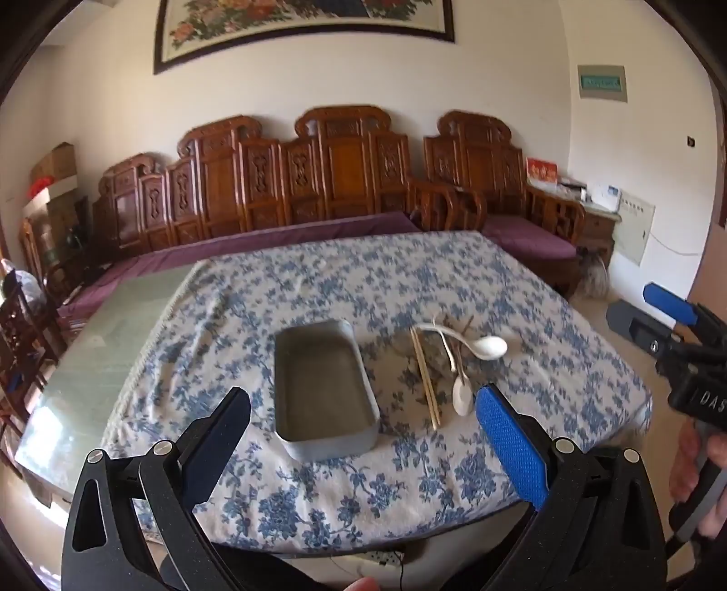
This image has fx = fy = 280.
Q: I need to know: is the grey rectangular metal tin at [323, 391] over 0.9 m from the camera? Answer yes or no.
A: no
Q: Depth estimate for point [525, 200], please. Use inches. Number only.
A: 58.8
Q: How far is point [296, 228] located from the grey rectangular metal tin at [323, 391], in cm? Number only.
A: 114.3
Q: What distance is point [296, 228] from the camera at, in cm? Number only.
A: 136.6
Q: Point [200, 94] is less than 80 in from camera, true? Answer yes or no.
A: yes
